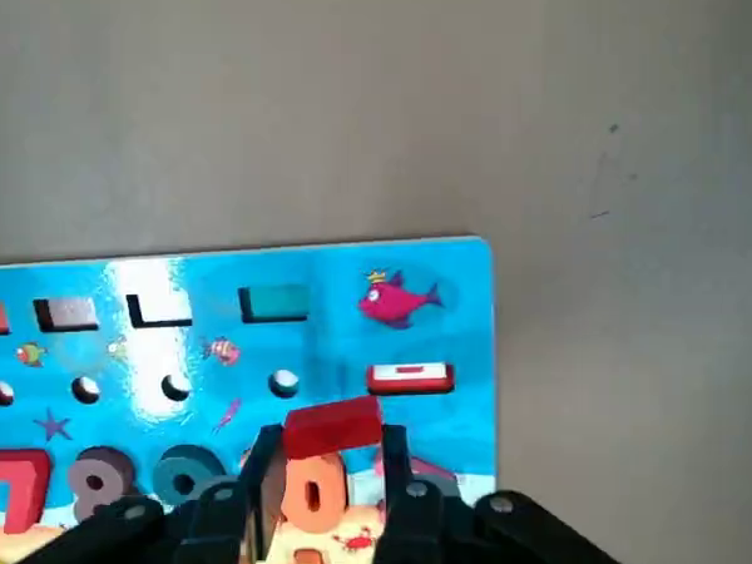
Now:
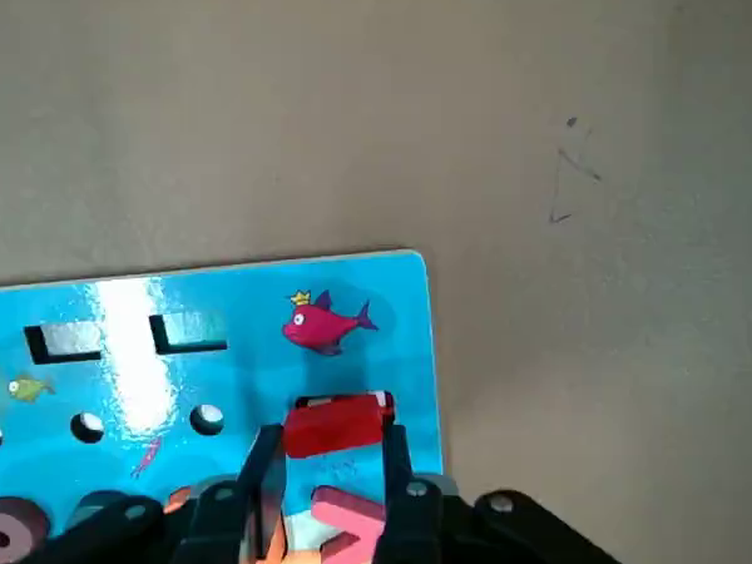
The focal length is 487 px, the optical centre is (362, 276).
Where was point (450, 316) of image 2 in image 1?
[508, 297]
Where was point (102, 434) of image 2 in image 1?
[187, 394]
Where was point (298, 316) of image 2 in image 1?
[373, 292]
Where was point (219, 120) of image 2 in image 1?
[311, 115]
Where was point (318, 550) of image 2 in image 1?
[376, 506]
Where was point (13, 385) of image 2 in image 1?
[112, 346]
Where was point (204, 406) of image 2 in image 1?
[281, 371]
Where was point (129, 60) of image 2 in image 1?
[234, 59]
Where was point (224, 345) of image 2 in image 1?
[305, 316]
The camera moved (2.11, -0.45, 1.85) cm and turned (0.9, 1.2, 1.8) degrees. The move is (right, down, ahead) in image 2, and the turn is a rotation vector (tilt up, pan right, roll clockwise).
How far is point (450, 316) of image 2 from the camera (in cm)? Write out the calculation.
In image 1: (508, 297)
Lens distortion: small
With the camera's turn undone = (508, 297) rotated by (-0.9, -1.2, -1.8) degrees = (498, 300)
Disparity in x = 498 - 450 = 48 px
Pixels from centre = 498 - 362 = 136 px
Depth = (focal length × move right - pixels from centre × move ahead) / disparity = (487 × 2.11 - 136 × 1.85) / 48 = (1027.57 - 251.6) / 48 = 775.97 / 48 = 16.2 cm
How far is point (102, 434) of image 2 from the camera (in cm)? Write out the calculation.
In image 1: (187, 394)
Lens distortion: small
With the camera's turn undone = (187, 394) rotated by (-0.9, -1.2, -1.8) degrees = (179, 409)
Disparity in x = 179 - 102 = 77 px
Pixels from centre = 179 - 362 = -183 px
Depth = (focal length × move right - pixels from centre × move ahead) / disparity = (487 × 2.11 - (-183) × 1.85) / 77 = (1027.57 - (-338.55)) / 77 = 1366.12 / 77 = 17.7 cm
